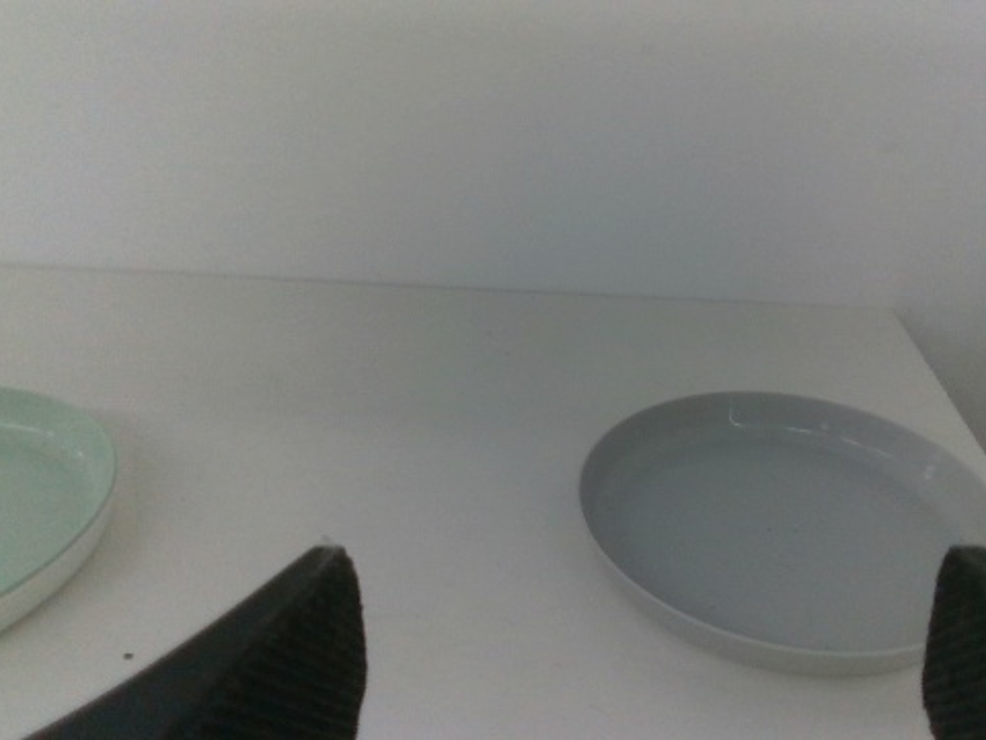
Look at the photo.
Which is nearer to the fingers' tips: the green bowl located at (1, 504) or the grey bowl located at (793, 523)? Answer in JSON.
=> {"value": "grey bowl"}
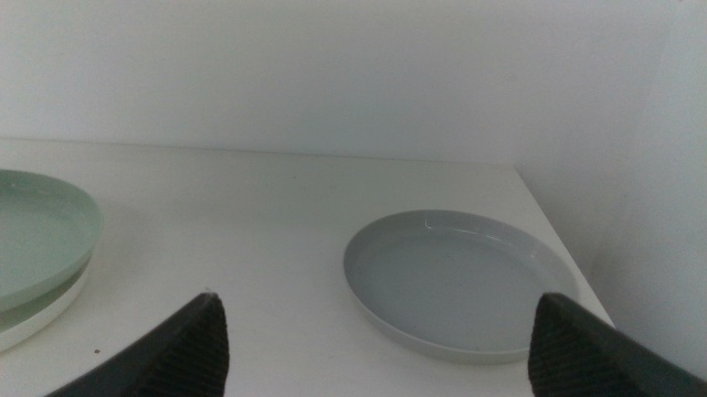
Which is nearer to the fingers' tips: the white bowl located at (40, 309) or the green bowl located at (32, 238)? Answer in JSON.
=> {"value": "white bowl"}
